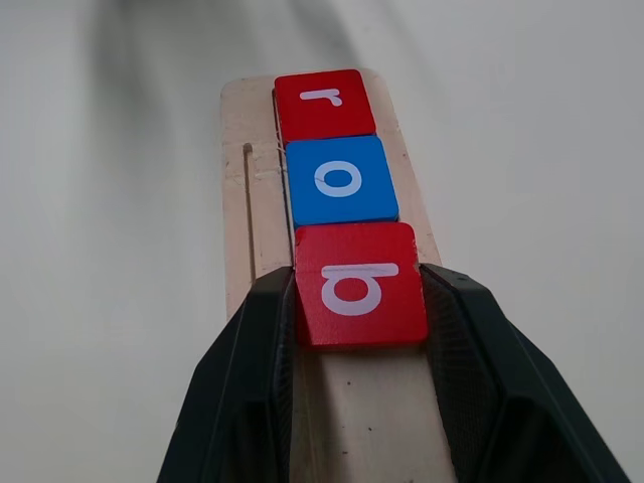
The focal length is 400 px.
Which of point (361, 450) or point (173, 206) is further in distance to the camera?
point (173, 206)

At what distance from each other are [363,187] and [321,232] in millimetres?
20

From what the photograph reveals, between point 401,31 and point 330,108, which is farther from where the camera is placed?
point 401,31

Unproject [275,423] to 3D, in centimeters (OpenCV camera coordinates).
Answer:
(-0.7, 2.9, 6.3)

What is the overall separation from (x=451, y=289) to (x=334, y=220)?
1.44 inches

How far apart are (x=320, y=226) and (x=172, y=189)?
66mm

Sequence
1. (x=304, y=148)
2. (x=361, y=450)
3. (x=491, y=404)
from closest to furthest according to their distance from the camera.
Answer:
1. (x=491, y=404)
2. (x=361, y=450)
3. (x=304, y=148)

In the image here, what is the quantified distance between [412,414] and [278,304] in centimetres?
4.0

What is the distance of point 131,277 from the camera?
12.7cm

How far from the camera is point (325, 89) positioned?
0.433 feet

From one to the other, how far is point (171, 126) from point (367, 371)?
0.393 ft

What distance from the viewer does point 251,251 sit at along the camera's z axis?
0.112 m

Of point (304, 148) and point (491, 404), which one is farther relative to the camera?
point (304, 148)

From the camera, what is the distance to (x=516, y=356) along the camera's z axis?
6.4cm

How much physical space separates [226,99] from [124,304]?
76 mm

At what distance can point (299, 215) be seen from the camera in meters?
0.109

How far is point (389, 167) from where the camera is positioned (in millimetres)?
129

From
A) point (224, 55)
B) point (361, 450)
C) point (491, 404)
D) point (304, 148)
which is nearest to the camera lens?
point (491, 404)

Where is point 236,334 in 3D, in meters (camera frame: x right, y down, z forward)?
(-0.014, 0.017, 0.071)

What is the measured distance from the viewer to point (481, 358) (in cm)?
6.5

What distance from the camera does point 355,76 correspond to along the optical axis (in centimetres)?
13.5

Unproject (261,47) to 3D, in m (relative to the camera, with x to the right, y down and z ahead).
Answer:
(-0.025, -0.086, 0.177)

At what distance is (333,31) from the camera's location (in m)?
0.183
